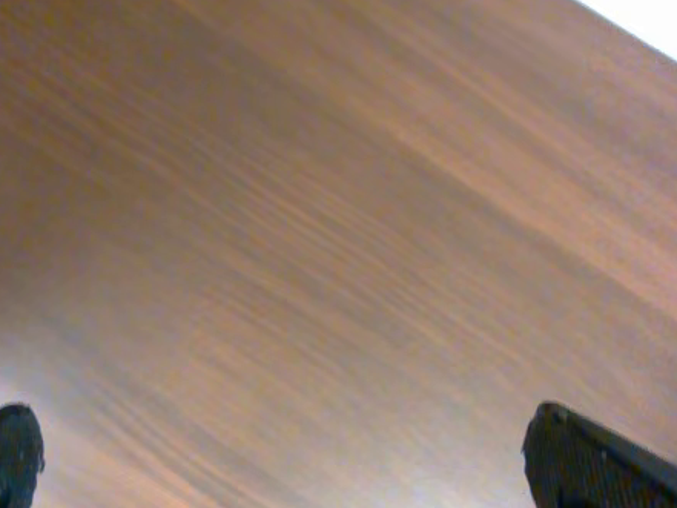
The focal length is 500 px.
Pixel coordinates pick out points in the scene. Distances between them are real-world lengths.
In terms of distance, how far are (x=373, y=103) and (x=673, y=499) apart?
30.1cm

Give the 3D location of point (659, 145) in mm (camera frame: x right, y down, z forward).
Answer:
(215, -74, 355)

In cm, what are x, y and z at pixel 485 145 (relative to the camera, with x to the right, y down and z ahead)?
(9.7, -7.3, 34.3)

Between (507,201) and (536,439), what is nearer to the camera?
(536,439)

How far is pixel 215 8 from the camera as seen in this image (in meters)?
0.327

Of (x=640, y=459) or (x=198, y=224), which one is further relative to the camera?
(x=198, y=224)

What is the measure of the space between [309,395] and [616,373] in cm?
20.5

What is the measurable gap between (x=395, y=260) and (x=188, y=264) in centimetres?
13.7

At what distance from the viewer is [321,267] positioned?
33.0cm

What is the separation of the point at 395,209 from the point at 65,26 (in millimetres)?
254

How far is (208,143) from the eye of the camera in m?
0.324

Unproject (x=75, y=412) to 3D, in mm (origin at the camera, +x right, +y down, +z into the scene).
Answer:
(-173, 105, 312)

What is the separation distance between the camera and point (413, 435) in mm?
335

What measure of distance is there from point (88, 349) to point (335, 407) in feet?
0.550

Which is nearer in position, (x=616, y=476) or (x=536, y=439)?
(x=616, y=476)

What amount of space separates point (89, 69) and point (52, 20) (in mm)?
43

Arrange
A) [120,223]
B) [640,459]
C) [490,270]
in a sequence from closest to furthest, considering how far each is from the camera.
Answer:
[640,459] < [120,223] < [490,270]

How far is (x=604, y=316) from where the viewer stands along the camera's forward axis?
349 millimetres

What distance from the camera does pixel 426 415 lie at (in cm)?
33.6

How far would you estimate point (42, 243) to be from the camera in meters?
0.312

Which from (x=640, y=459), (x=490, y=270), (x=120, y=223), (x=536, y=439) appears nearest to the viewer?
(x=640, y=459)

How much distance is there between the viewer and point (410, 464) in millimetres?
335

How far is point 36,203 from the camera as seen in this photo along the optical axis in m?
0.312
